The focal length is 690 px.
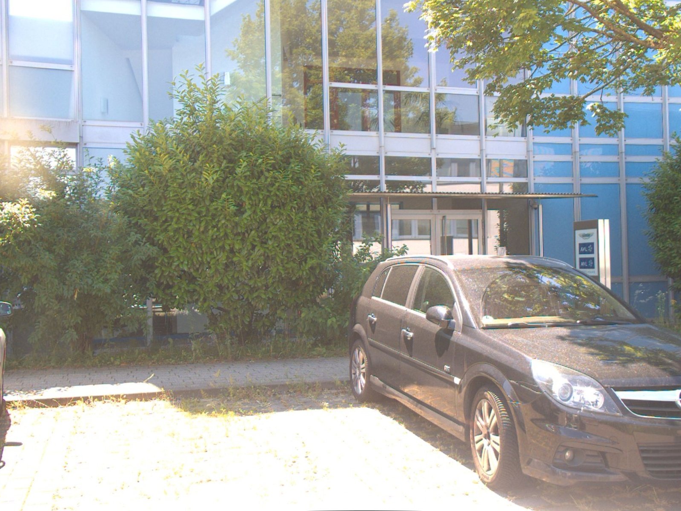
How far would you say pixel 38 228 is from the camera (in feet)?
27.2

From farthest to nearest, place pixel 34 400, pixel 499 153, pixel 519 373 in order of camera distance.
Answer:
pixel 499 153
pixel 34 400
pixel 519 373

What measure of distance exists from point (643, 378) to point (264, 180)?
6535 mm

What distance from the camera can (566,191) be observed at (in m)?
15.9

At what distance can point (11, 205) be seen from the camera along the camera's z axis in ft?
26.2

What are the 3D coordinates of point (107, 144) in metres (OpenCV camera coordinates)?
(-4.39, -1.99, 13.07)

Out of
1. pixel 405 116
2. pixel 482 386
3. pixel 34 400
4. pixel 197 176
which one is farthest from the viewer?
pixel 405 116

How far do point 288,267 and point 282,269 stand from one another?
0.37 feet

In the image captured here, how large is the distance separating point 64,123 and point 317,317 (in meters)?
6.18

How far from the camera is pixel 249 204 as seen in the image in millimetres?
9429

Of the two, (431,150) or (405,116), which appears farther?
(405,116)

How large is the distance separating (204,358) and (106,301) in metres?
1.46

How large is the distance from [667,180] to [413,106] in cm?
795

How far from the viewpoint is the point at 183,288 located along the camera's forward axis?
31.5 ft

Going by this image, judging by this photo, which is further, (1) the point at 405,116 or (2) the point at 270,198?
(1) the point at 405,116

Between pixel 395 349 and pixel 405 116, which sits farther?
pixel 405 116

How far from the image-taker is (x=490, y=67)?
691 cm

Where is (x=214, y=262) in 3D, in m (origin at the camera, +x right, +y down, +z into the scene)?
(-1.70, 0.08, 9.36)

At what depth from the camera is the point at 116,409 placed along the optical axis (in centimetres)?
696

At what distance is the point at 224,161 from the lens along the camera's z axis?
9.48 meters

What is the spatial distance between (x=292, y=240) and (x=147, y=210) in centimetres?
204

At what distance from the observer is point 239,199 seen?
31.2 ft

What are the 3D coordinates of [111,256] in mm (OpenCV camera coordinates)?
(-2934, 14, 8901)
